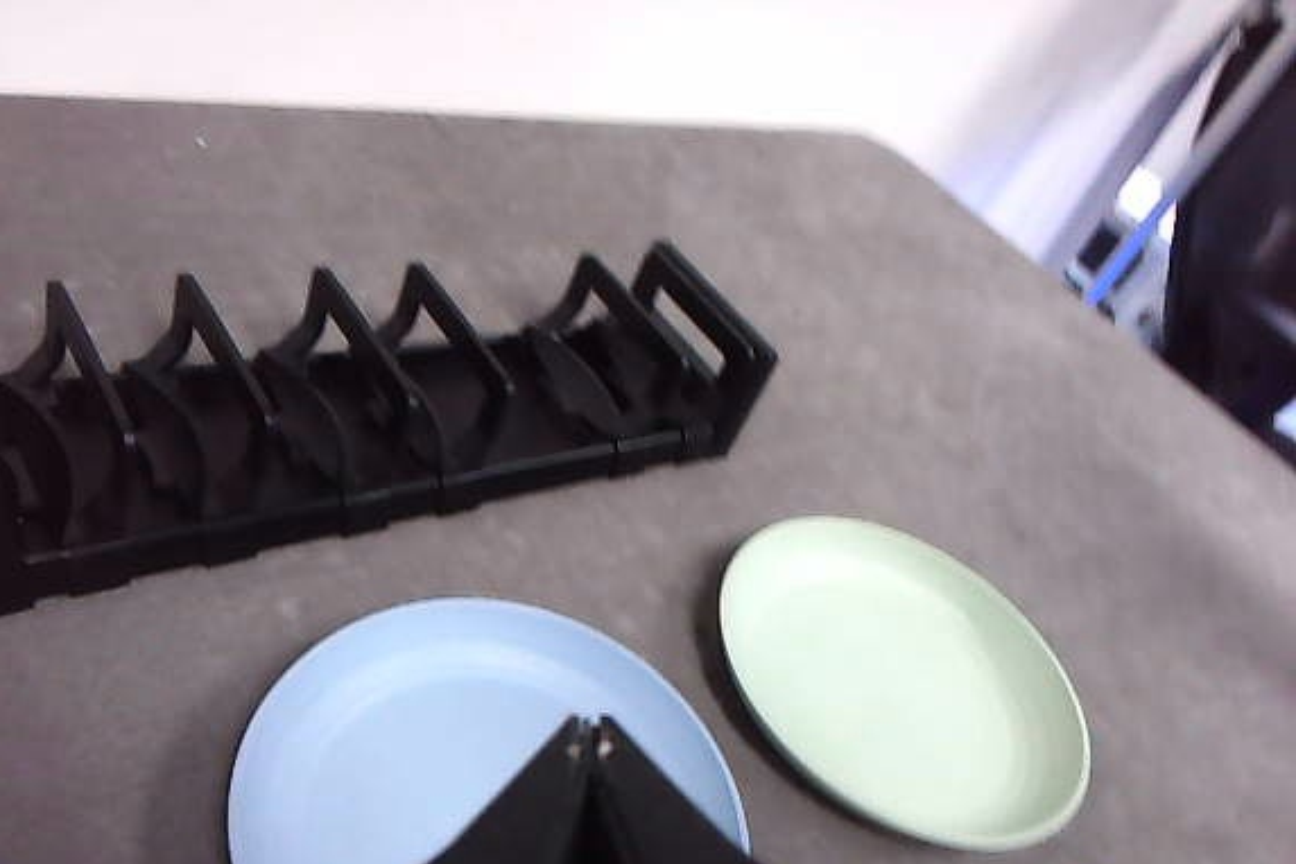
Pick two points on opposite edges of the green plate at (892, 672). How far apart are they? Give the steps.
Actual size ≈ 19.9 cm
Opposite edges: (729, 567), (1079, 801)
Apparent size = √((1079 − 729)² + (801 − 567)²) = 421 px
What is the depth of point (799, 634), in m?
0.54
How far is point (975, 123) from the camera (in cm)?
124.9
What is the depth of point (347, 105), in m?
0.79
